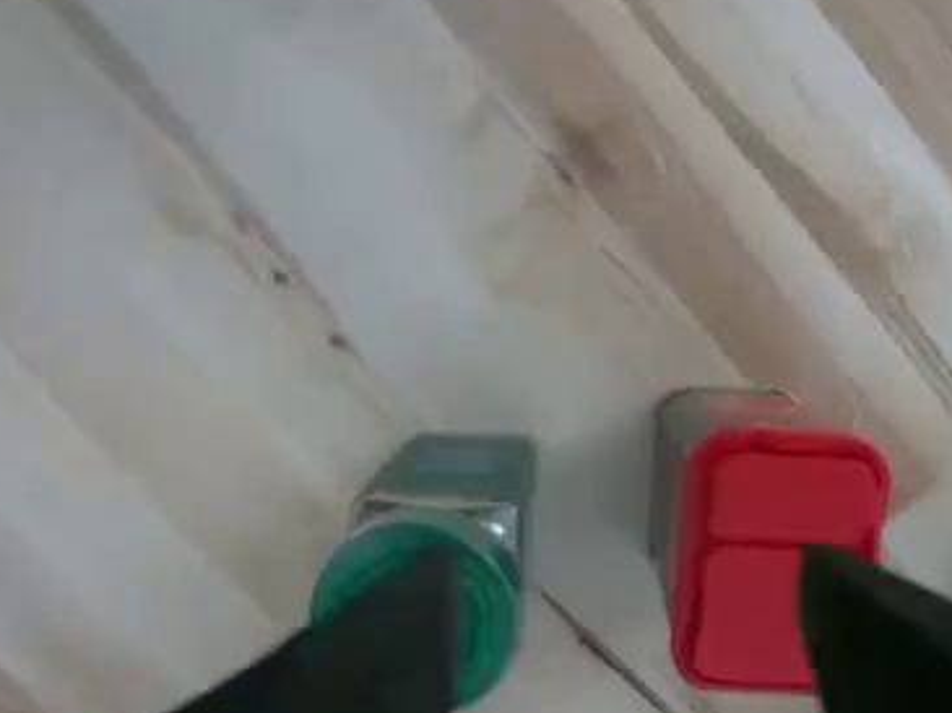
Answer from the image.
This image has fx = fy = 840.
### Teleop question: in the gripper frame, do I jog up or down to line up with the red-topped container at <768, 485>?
It's down.

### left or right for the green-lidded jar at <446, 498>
Left, I think.

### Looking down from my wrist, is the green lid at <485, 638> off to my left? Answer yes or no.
yes

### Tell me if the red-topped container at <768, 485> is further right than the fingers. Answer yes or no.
yes

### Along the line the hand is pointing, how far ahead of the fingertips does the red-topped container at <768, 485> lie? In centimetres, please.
8.2 cm more.

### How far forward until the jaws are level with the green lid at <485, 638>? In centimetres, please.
5.4 cm in the pointing direction.

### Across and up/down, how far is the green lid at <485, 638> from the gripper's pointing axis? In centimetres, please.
The alignment correction needed for the green lid at <485, 638> in the tool frame is 2.6 cm to the left and 4.6 cm down.

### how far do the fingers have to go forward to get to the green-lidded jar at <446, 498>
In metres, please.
Looks like 0.086 m.

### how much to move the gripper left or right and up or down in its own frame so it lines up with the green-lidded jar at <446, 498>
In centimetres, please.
Move 3.7 cm to the left and 2.9 cm down.

